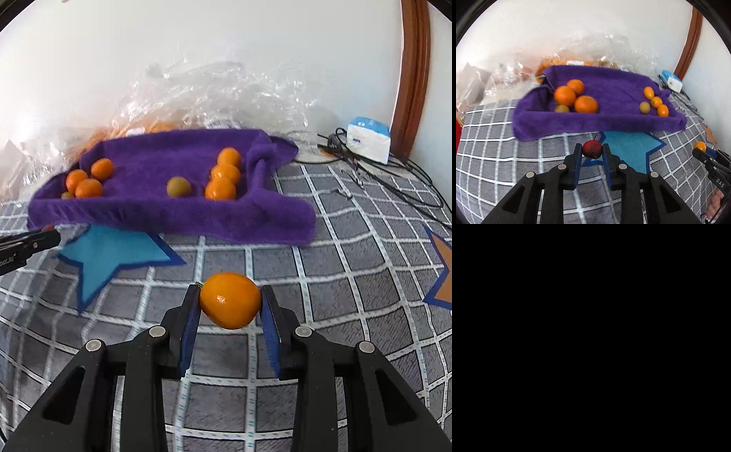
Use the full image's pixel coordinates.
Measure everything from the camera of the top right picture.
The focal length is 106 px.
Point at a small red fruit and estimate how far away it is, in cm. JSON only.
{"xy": [592, 149], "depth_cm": 11.4}
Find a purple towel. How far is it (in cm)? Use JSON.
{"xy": [610, 89], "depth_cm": 27.3}
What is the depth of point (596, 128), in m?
0.172
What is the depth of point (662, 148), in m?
0.175
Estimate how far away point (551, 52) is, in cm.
29.7
